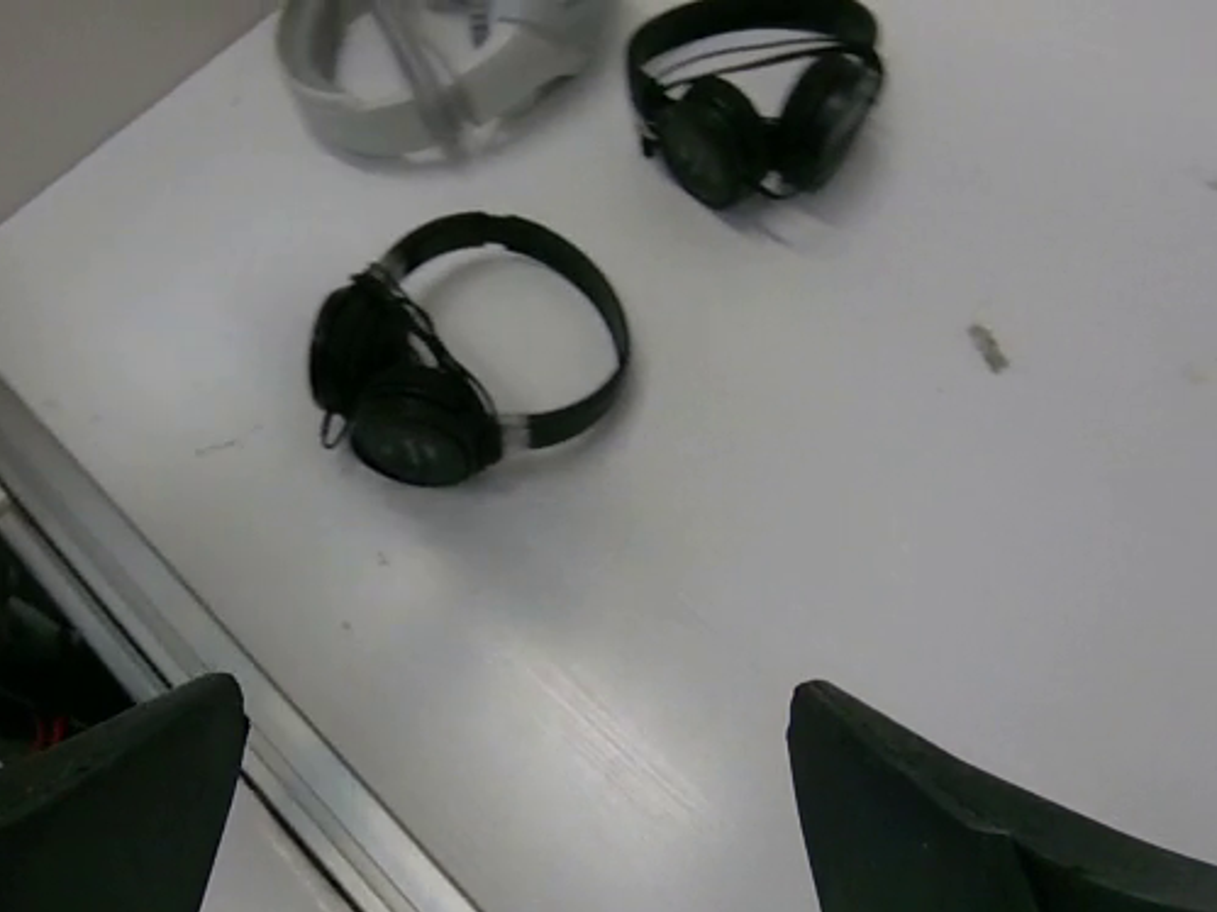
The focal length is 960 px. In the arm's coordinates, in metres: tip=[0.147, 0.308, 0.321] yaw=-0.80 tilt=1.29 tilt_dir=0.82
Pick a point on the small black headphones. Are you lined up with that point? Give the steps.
Small black headphones: pixel (420, 420)
Going straight down, the gripper lands at: (653, 898)
Gap right in the picture ~ -0.099 m
Gap up in the picture ~ 0.215 m
Picture right, in the arm's axes = (cos(yaw), sin(yaw)) = (cos(-0.80), sin(-0.80)) = (0.697, -0.717)
Picture up, in the arm's axes = (-sin(yaw), cos(yaw)) = (0.717, 0.697)
Move = gap right * picture right + gap up * picture up = -0.099 * (0.697, -0.717) + 0.215 * (0.717, 0.697) = (0.085, 0.221) m
Goal = tip + move = (0.147, 0.308) + (0.085, 0.221) = (0.232, 0.529) m
Length of the move = sqrt(0.085**2 + 0.221**2) = 0.237 m
Lined up (within 0.02 m)? 0.237 >= 0.02, so no
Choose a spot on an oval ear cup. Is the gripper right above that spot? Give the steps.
Oval ear cup: pixel (362, 330)
Going straight down, the gripper lands at: (653, 898)
Gap right in the picture ~ -0.132 m
Gap up in the picture ~ 0.269 m
Picture right, in the arm's axes = (cos(yaw), sin(yaw)) = (cos(-0.80), sin(-0.80)) = (0.697, -0.717)
Picture up, in the arm's axes = (-sin(yaw), cos(yaw)) = (0.717, 0.697)
Move = gap right * picture right + gap up * picture up = -0.132 * (0.697, -0.717) + 0.269 * (0.717, 0.697) = (0.101, 0.282) m
Goal = tip + move = (0.147, 0.308) + (0.101, 0.282) = (0.248, 0.590) m
Length of the move = sqrt(0.101**2 + 0.282**2) = 0.300 m
Lined up (within 0.02 m)? 0.300 >= 0.02, so no
